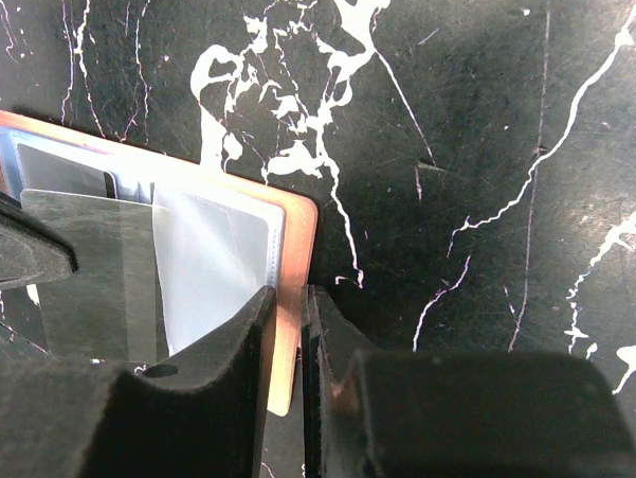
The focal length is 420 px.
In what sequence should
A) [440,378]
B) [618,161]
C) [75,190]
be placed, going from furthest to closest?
1. [75,190]
2. [618,161]
3. [440,378]

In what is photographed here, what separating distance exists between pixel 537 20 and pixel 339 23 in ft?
0.156

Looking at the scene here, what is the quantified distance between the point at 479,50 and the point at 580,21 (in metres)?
0.021

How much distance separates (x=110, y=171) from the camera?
160mm

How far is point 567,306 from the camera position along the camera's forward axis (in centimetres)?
11.7

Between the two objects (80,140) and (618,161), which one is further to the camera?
(80,140)

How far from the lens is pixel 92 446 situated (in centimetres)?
3.0

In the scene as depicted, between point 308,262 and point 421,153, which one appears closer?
point 421,153

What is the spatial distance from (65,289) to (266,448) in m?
0.121

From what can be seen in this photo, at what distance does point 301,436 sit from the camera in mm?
189

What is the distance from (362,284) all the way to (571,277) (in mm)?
61

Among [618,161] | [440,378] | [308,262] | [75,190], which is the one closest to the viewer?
[440,378]

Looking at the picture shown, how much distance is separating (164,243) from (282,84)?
8.1cm

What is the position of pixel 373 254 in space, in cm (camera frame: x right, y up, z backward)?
(1.8, -0.5, -13.6)

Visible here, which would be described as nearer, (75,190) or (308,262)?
(308,262)

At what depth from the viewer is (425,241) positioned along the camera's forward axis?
0.414 ft

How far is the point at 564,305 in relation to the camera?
0.117m

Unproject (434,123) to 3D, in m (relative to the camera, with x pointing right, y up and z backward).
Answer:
(0.031, 0.031, -0.112)

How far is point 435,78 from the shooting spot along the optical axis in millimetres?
107

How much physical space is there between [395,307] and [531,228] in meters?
0.049

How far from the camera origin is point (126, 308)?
18.2cm

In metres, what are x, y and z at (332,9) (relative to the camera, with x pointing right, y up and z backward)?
(0.004, 0.061, -0.110)

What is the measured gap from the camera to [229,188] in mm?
145
